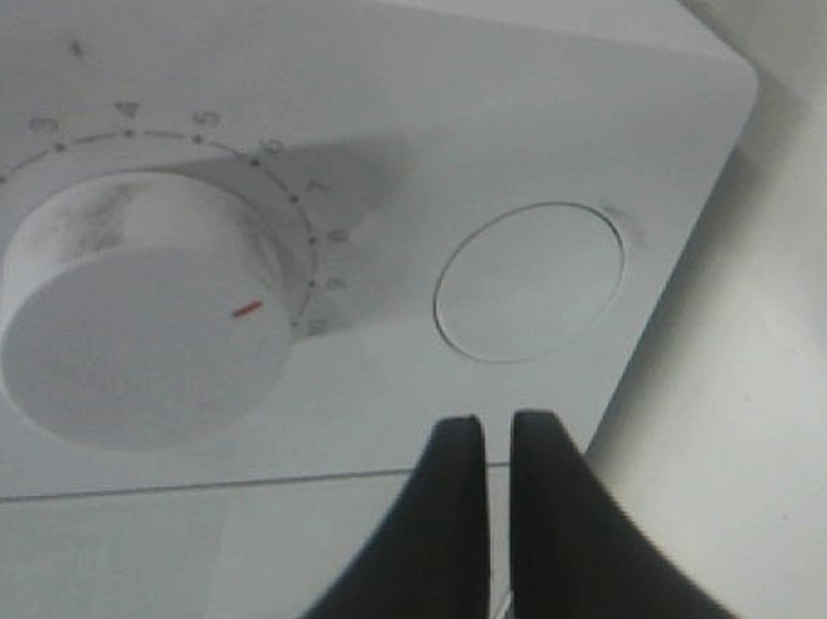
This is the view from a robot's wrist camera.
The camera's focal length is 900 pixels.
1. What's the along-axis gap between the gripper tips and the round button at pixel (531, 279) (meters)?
0.046 m or so.
